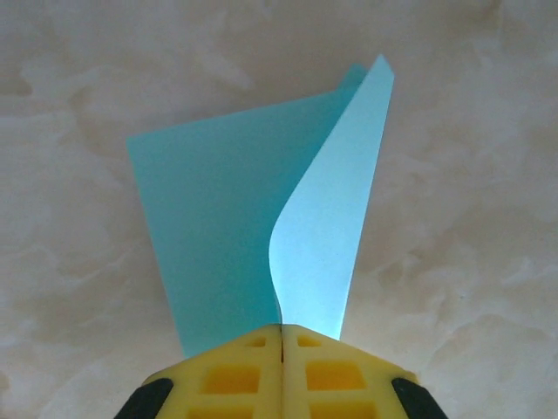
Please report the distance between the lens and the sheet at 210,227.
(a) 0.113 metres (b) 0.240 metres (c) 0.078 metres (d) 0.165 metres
(a) 0.113 metres
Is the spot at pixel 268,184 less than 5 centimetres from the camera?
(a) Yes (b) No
(b) No
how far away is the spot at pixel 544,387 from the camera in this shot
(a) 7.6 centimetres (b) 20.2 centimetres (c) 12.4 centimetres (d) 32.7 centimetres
(c) 12.4 centimetres
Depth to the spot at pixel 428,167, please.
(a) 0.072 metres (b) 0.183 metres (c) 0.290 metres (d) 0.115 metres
(d) 0.115 metres
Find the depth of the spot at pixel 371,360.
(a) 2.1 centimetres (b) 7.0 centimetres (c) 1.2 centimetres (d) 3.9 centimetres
(b) 7.0 centimetres
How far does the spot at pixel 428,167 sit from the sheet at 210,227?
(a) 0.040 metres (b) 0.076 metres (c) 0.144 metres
(b) 0.076 metres
